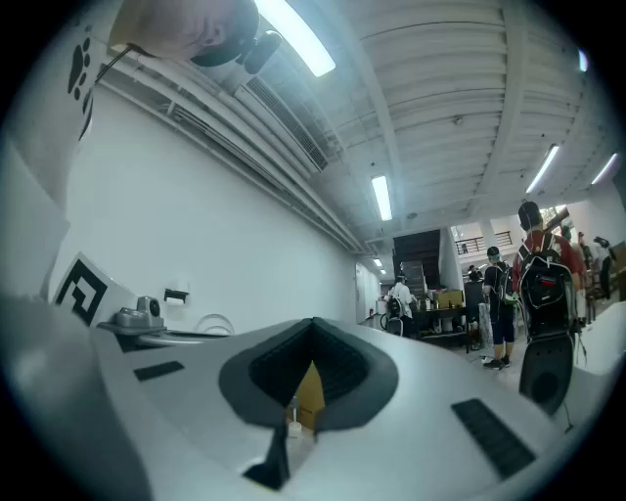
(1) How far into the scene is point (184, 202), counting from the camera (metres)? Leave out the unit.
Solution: 1.04
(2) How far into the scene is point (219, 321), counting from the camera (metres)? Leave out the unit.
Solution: 0.97
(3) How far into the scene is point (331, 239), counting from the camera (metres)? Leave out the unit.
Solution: 3.56
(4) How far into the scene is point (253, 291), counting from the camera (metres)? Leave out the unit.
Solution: 1.53
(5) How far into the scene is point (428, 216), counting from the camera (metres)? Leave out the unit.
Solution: 2.85
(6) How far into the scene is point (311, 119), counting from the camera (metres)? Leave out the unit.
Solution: 1.27
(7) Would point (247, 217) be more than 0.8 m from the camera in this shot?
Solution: Yes
